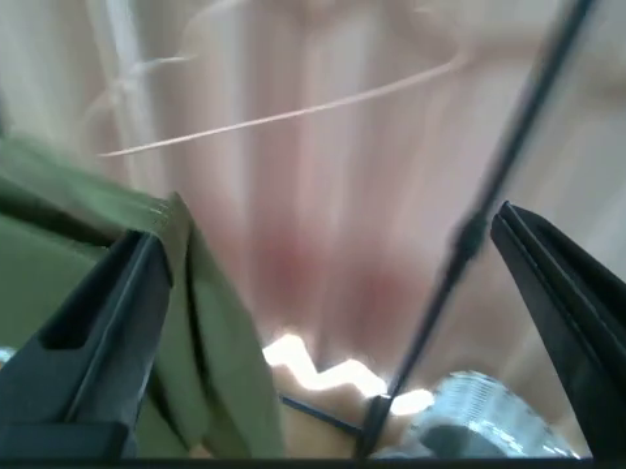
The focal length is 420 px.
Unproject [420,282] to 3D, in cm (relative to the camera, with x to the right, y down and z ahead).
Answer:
(21.8, 9.7, 86.0)

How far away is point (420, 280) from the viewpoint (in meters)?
0.857

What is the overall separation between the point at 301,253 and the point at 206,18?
46.6cm

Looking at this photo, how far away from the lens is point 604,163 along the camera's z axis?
600 millimetres

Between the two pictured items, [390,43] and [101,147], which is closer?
[390,43]

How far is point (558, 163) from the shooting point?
0.615 metres

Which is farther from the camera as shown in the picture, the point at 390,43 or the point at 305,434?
the point at 305,434

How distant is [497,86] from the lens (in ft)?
1.783

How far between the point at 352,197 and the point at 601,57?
1.284ft

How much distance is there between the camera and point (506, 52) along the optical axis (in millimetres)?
511

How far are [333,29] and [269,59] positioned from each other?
0.097 meters

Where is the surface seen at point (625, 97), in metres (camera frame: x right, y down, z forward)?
(0.393, -0.173, 0.528)

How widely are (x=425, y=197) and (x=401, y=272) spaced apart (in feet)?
0.671

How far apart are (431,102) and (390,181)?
15.2cm

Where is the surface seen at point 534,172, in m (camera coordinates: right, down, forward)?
(0.332, -0.093, 0.634)

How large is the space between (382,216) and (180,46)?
1.371 feet

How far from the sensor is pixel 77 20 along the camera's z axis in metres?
0.592

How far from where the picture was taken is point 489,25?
491 millimetres

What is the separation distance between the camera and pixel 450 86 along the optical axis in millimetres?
555

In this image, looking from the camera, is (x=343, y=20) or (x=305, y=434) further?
(x=305, y=434)

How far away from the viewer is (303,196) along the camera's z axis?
76.1 centimetres
